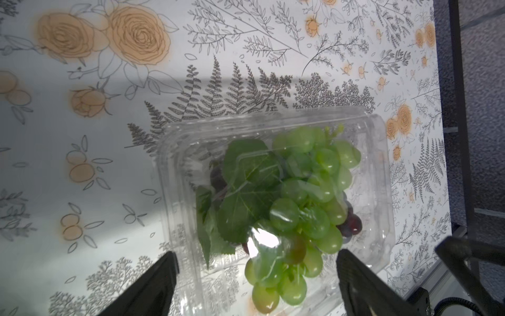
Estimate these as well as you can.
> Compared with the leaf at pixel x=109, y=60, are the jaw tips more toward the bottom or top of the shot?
bottom
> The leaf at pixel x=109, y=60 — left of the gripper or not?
yes
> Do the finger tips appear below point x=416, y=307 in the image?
no
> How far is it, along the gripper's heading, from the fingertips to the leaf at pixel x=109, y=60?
7.6cm
